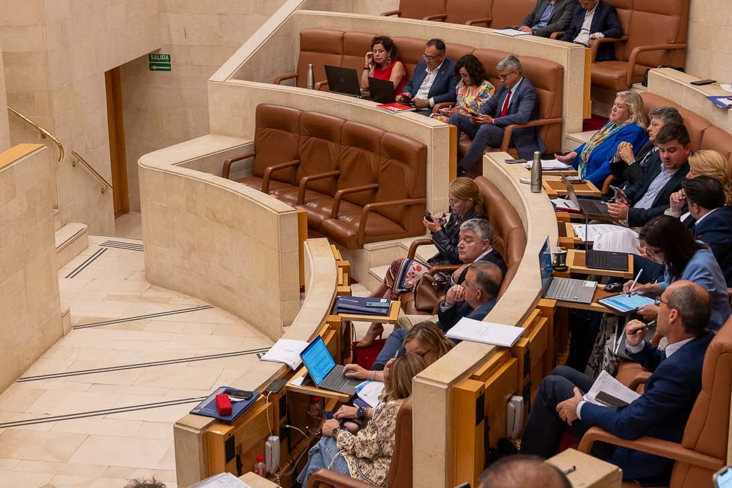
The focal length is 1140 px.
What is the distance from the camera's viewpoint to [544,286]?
5.36 meters

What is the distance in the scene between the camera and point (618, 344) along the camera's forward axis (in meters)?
5.14

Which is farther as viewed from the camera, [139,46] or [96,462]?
[139,46]

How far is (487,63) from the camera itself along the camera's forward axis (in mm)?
9617

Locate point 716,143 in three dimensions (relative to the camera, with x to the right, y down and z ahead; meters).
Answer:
(2.13, -0.61, 6.89)

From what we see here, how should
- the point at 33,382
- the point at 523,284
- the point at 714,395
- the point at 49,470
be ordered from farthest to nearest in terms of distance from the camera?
the point at 33,382
the point at 49,470
the point at 523,284
the point at 714,395

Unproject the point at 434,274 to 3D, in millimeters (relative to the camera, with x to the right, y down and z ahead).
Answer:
(411, 180, 6845)

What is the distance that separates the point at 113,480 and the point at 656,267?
3.55 meters

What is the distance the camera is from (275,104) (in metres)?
10.4

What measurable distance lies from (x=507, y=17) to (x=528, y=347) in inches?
276

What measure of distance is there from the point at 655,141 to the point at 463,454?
2733 mm

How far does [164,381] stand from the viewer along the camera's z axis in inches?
333

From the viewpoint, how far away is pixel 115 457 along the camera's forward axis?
24.2 feet

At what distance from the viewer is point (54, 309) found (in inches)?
363

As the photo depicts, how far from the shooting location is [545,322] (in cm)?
506

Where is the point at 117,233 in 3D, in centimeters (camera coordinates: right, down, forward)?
(-309, -14, 1423)

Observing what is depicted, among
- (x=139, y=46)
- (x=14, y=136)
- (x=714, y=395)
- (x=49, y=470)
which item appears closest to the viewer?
(x=714, y=395)

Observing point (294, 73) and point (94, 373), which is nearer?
point (94, 373)

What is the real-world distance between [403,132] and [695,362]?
4.98m

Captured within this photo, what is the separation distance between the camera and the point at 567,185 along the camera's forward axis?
282 inches

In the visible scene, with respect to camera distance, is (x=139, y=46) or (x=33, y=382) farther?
(x=139, y=46)

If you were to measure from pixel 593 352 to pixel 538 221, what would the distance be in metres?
1.07

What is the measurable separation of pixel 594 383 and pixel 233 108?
6.84 metres
